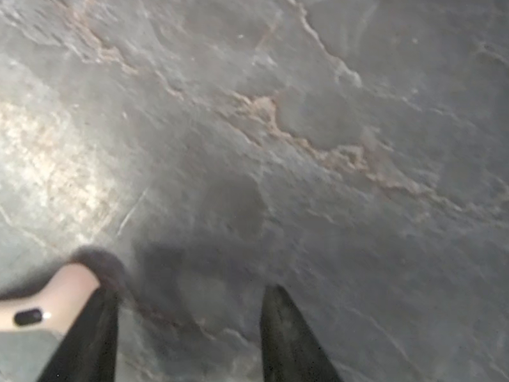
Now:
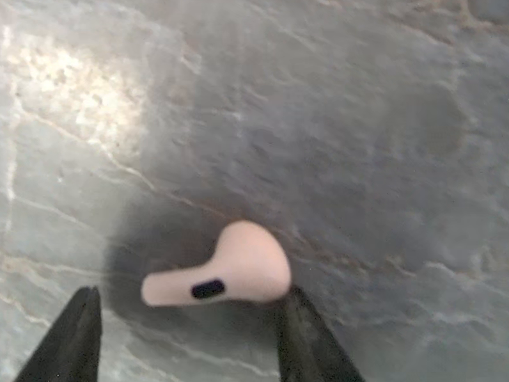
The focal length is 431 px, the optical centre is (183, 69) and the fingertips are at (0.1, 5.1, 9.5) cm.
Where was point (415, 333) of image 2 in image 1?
out of view
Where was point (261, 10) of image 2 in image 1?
[123, 88]
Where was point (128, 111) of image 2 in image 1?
[1, 148]
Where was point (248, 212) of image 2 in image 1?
[84, 258]
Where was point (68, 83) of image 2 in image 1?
out of view
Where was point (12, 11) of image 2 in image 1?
out of view
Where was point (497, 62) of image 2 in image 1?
[292, 166]
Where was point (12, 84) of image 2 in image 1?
out of view
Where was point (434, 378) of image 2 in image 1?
out of view
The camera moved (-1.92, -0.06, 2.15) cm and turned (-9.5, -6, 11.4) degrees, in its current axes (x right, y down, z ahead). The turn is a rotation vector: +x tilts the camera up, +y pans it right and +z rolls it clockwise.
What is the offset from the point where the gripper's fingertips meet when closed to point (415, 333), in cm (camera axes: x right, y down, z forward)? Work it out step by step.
Same point in image 1: out of view, so can't triangulate
Estimated depth ≈ 9.3 cm
Right of the camera ≈ 5.0 cm
Down from the camera ≈ 5.4 cm
From the fingertips = (right, down, depth) − fingertips = (5.0, 5.4, 9.3) − (0.1, 5.1, 9.5) = (4.9, 0.3, -0.2) cm
If I closed now, would that point be between the fingertips? maybe
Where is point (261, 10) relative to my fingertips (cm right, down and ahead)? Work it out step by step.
Same point in image 1: (123, 88)
Lens distortion: small
With the camera's turn undone = (123, 88) rotated by (9.5, 6, -11.4) degrees = (166, 24)
Shift in x = 166 − 261 = -95 px
Pixels from centre = 166 − 183 = -17 px
Depth = (focal length × move right − pixels from centre × move ahead) / shift = (431 × (-1.92) − (-17) × 2.15) / (-95) = (-827.52 − (-36.55)) / (-95) = -790.97 / (-95) = 8.3 cm
Right of the camera = (x − centre x) × depth / focal length = (261 − 183) × 8.3 / 431 = 1.5 cm
Down from the camera = (y − centre y) × depth / focal length = (10 − 69) × 8.3 / 431 = -1.1 cm
From the fingertips = (right, down, depth) − fingertips = (1.5, -1.1, 8.3) − (0.1, 5.1, 9.5) = (1.4, -6.2, -1.2) cm
If I closed now, would that point be between the fingertips? no
